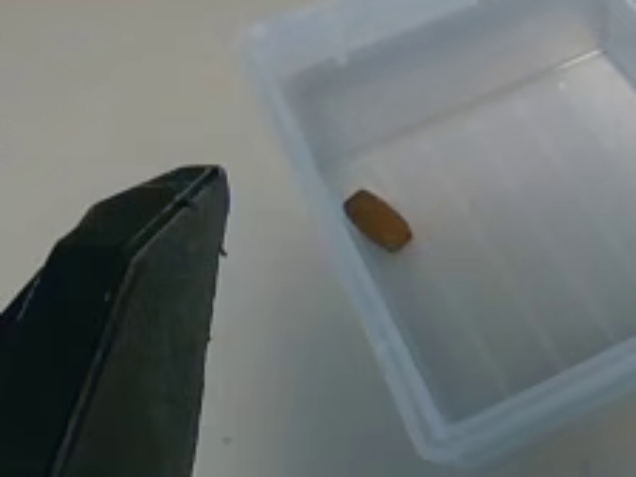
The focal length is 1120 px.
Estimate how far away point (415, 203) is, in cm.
30.6
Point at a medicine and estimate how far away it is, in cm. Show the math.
Pixel: (384, 217)
Endpoints: (351, 196), (403, 248)
Span in pixels = sqrt((403 - 351)**2 + (248 - 196)**2) = 74 px
Physical span ~ 2.0 cm
Distance = focal length * physical span / span in pixels = 1120 * 2.0 / 74 = 30.3 cm
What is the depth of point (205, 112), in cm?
33.4
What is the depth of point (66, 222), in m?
0.312
